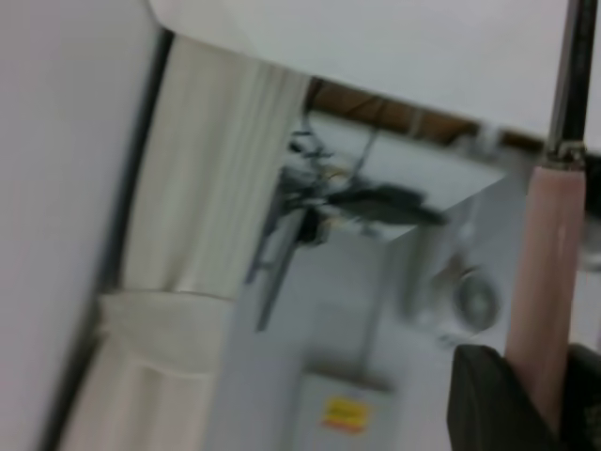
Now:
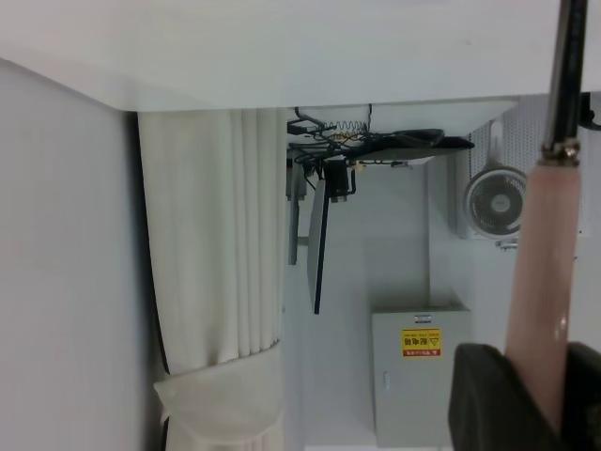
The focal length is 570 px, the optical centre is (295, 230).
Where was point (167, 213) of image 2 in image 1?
[171, 136]
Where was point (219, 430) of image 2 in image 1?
[153, 357]
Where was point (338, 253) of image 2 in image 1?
[289, 305]
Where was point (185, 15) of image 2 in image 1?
out of view
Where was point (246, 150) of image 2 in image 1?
[260, 108]
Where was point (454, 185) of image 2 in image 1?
[415, 273]
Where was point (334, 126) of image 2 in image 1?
[330, 154]
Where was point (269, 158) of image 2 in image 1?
[278, 126]
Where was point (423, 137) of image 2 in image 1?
[406, 196]
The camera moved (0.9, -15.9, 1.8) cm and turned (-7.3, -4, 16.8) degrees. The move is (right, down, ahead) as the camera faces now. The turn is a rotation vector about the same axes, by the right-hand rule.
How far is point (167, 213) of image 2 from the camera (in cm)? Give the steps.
In image 1: (171, 136)
Lens distortion: small
Without the rotation = (171, 136) rotated by (7.3, 4, -16.8) degrees = (176, 97)
Disparity in y = 97 - 213 = -116 px
Pixels from centre = 97 - 230 = -133 px
Depth = (focal length * move down - pixels from centre * move ahead) / disparity = (570 * (-15.9) - (-133) * 1.8) / (-116) = (-9063 - (-239.4)) / (-116) = -8823.6 / (-116) = 76.1 cm
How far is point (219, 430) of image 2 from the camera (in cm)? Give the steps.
In image 1: (153, 357)
Lens distortion: small
Without the rotation = (153, 357) rotated by (7.3, 4, -16.8) degrees = (228, 311)
Disparity in y = 311 - 430 = -119 px
Pixels from centre = 311 - 230 = 81 px
Depth = (focal length * move down - pixels from centre * move ahead) / disparity = (570 * (-15.9) - 81 * 1.8) / (-119) = (-9063 - 145.8) / (-119) = -9208.8 / (-119) = 77.4 cm
